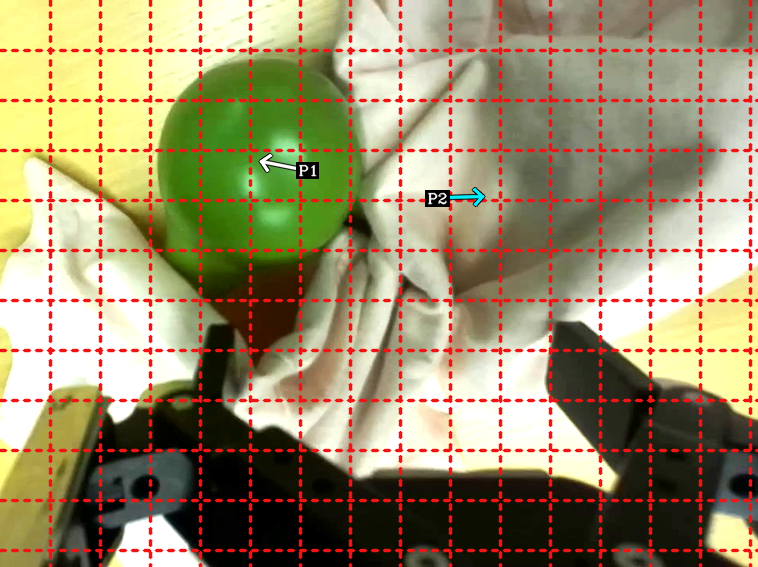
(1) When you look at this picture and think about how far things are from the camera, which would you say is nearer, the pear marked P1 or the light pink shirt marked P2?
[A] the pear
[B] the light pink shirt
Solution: A
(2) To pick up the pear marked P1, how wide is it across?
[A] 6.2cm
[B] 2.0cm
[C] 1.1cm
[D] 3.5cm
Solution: A
